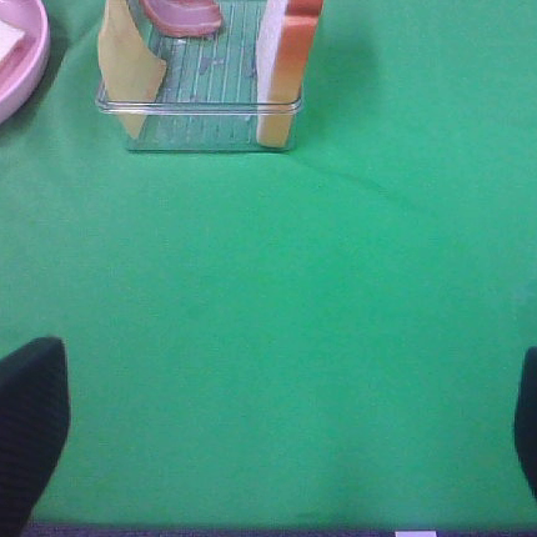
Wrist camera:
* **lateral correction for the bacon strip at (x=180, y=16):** Left
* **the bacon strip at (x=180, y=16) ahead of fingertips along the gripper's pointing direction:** 43 cm
